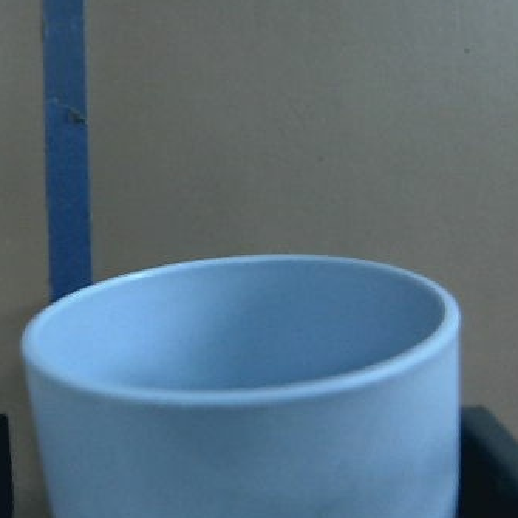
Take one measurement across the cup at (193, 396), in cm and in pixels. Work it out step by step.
True size ~ 8.6 cm
Opposite edges: (31, 396), (458, 396)
Apparent size = 458 - 31 = 427 px
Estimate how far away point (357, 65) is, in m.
0.187
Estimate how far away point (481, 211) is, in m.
0.193
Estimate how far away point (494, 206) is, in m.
0.194
